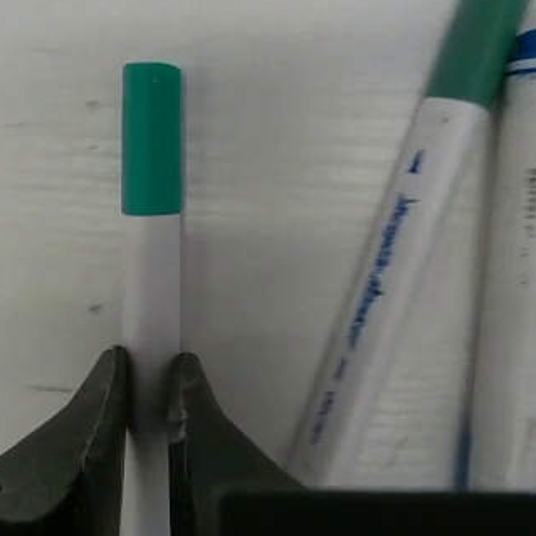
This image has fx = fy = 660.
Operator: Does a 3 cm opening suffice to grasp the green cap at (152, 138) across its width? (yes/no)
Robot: Yes
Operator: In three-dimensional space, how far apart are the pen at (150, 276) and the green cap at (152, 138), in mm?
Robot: About 28 mm
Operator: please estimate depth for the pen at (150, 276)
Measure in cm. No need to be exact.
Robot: About 14 cm
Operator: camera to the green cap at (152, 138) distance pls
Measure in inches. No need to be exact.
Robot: About 5 in
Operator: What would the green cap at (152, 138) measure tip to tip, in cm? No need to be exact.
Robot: About 3 cm
